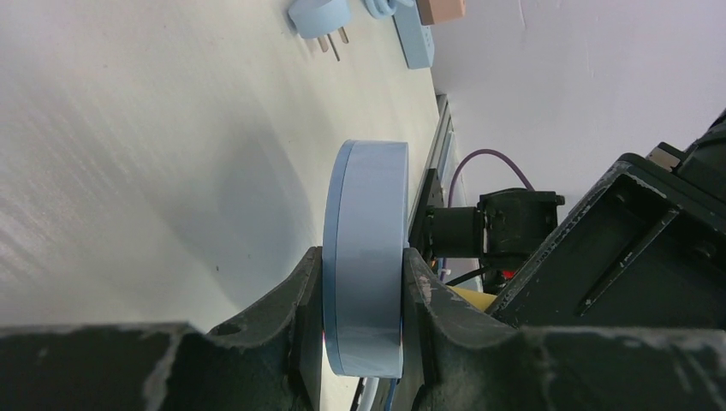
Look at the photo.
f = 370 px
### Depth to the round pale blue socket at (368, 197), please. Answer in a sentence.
It's roughly 128mm from the lens.

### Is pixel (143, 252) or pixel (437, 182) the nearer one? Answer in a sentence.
The closer one is pixel (143, 252).

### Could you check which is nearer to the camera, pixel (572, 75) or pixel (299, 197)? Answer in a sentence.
It looks like pixel (299, 197) is nearer.

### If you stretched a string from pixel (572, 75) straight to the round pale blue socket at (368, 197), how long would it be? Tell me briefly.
About 602mm, straight-line.

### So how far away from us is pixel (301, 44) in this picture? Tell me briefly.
232mm, roughly.

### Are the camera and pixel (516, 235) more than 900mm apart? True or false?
false

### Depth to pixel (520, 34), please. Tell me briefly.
Maybe 571mm.

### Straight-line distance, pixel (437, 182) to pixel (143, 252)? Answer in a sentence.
I'd say 430mm.

